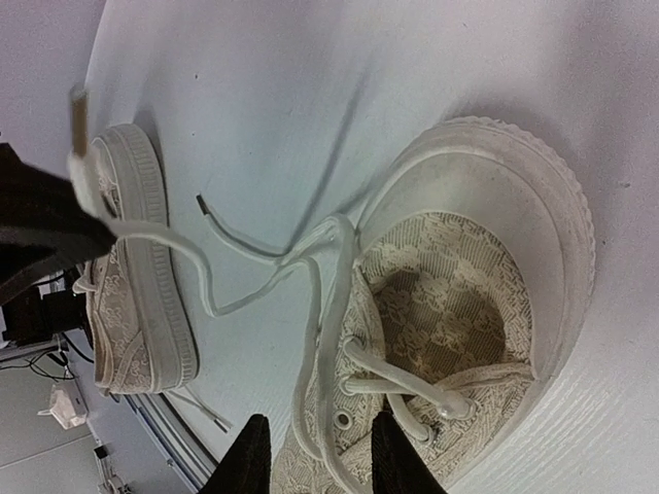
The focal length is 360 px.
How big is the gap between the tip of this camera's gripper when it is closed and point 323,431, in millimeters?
45

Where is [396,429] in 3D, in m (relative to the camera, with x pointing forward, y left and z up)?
(0.081, -0.019, -0.046)

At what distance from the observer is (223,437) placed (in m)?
0.29

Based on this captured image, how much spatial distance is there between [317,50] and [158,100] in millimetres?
184

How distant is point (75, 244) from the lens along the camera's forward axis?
77 millimetres

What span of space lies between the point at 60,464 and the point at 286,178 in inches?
78.29

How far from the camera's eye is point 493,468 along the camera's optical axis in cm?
14.6

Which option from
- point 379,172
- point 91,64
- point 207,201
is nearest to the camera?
point 379,172

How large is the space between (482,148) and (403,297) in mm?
64

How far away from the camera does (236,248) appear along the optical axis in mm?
236

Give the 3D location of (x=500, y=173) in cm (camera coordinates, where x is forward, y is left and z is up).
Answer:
(8.8, -4.9, 2.1)

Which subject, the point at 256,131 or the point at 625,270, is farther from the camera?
the point at 256,131

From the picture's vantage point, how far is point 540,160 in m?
0.09

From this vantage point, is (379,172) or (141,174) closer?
(379,172)

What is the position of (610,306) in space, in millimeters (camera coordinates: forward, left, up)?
(110, -117, -24)

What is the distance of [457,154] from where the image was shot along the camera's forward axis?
9.5 cm

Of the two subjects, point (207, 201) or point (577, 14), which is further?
point (207, 201)

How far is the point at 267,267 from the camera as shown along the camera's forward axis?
221 millimetres

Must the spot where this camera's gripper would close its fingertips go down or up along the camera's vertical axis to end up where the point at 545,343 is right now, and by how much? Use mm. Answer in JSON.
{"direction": "up", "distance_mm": 23}

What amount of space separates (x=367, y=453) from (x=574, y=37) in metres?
0.18

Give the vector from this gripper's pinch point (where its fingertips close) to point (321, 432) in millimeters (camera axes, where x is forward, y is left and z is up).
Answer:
(39, 2, -25)

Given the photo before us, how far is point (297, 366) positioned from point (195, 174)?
160mm

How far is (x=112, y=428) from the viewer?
54.5 centimetres

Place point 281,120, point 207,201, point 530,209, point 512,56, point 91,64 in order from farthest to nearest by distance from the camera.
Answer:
1. point 91,64
2. point 207,201
3. point 281,120
4. point 512,56
5. point 530,209

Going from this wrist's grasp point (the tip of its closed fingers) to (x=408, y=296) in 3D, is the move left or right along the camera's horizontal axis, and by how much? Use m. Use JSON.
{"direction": "right", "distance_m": 0.030}

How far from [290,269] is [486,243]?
0.436 ft

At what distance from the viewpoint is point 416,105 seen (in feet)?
0.49
